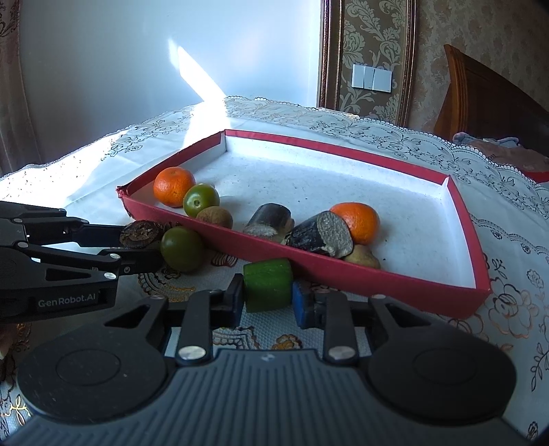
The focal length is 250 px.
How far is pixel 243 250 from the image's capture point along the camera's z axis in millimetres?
180

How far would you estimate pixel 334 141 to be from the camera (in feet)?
1.318

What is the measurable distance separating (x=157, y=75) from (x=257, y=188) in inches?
30.68

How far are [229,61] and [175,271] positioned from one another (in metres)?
0.836

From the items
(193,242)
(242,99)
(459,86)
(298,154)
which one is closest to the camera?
(193,242)

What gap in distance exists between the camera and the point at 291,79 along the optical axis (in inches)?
32.51

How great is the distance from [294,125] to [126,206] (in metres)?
0.377

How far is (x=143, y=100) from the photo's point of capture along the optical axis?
80.3 centimetres

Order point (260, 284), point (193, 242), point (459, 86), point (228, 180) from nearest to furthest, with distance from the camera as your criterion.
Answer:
point (260, 284) → point (193, 242) → point (228, 180) → point (459, 86)

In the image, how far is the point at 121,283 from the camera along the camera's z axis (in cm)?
17.0

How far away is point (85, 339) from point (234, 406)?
0.045m

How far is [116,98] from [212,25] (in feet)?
1.470

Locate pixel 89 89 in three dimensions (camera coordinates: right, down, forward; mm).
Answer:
(-687, -495, 717)

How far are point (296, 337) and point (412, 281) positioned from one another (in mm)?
79

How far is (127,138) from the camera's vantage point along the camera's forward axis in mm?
451

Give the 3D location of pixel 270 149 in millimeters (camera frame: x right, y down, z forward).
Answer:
(5, -90, 334)

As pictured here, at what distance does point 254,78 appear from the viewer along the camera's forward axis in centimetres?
82.0

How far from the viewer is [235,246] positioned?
18.0 cm

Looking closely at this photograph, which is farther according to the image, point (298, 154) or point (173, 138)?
point (173, 138)

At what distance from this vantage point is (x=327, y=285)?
0.551 ft

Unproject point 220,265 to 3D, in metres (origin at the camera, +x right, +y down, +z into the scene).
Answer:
(-0.035, 0.037, 0.190)

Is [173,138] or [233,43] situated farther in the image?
[233,43]

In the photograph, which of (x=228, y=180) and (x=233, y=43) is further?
(x=233, y=43)
